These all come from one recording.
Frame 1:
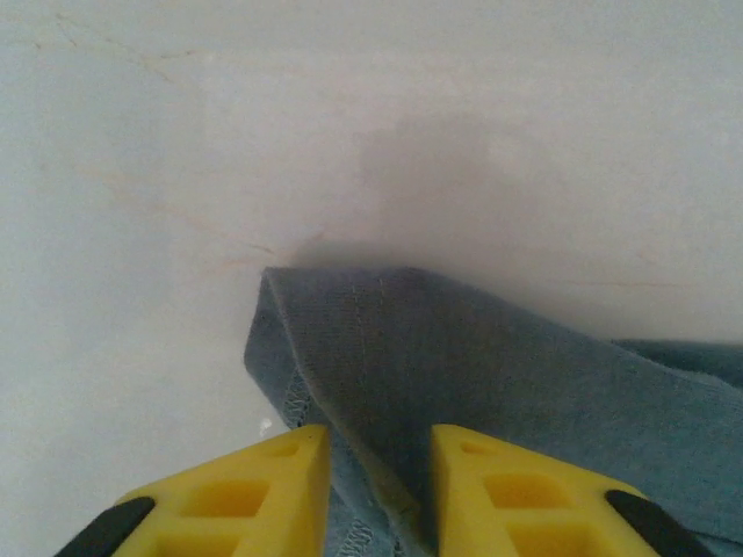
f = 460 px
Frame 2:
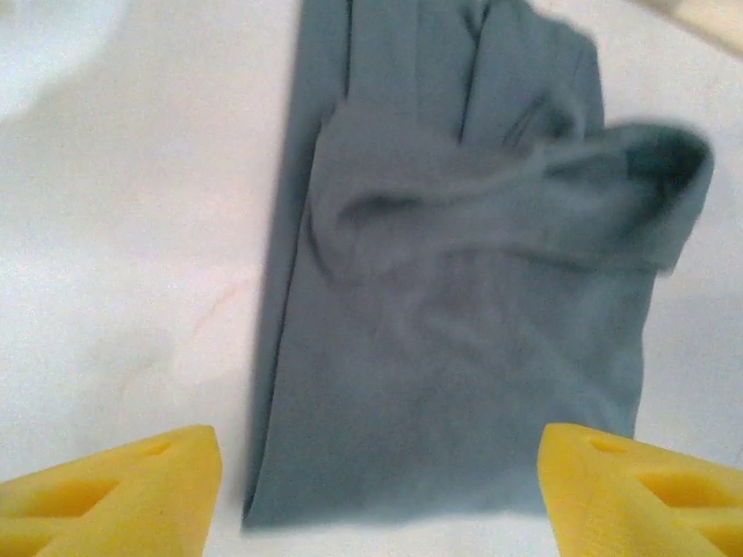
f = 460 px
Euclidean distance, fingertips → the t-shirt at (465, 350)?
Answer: 16.4 cm
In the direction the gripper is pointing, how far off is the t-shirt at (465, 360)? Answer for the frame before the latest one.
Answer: 1.0 cm
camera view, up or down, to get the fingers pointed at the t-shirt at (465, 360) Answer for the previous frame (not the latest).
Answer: up
